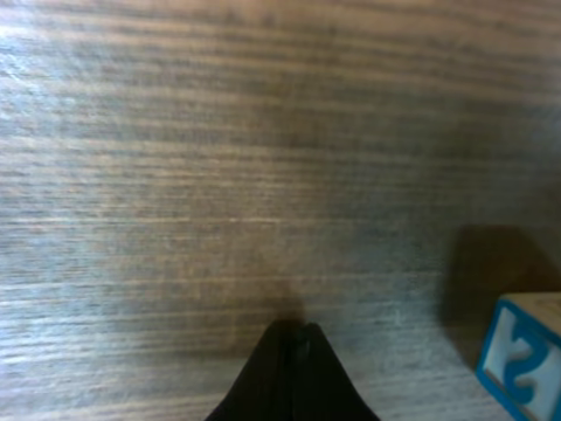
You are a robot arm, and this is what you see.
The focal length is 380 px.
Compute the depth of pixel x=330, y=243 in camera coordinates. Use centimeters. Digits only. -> 9.2
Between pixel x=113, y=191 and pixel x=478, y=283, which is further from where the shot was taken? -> pixel x=478, y=283
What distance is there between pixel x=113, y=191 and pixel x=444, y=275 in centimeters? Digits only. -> 8.5
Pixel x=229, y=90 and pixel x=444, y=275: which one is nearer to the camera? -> pixel x=229, y=90
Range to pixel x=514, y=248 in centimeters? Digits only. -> 10.2
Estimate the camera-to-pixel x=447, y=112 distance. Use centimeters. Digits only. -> 8.6
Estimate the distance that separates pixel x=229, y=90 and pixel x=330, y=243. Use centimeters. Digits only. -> 4.2
